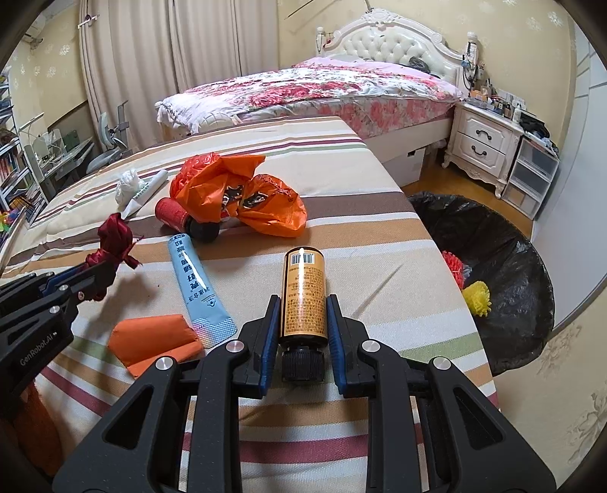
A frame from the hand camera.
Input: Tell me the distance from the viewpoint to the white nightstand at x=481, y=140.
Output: The distance between the lens and the white nightstand at x=481, y=140 is 114.7 cm.
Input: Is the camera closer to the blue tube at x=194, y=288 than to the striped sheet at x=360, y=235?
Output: Yes
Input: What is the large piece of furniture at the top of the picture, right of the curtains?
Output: A bed with floral bedding
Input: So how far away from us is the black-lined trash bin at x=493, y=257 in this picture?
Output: In this image, the depth of the black-lined trash bin at x=493, y=257 is roughly 29.3 cm.
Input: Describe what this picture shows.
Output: A black gripper holds a small brown bottle over a table with a striped cloth, a blue tube and crumpled orange plastic, with a bin beside it and a bedroom behind.
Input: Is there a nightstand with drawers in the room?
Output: Yes, there is a white nightstand with drawers.
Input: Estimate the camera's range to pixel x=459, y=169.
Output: The range from the camera to pixel x=459, y=169 is 150.5 cm.
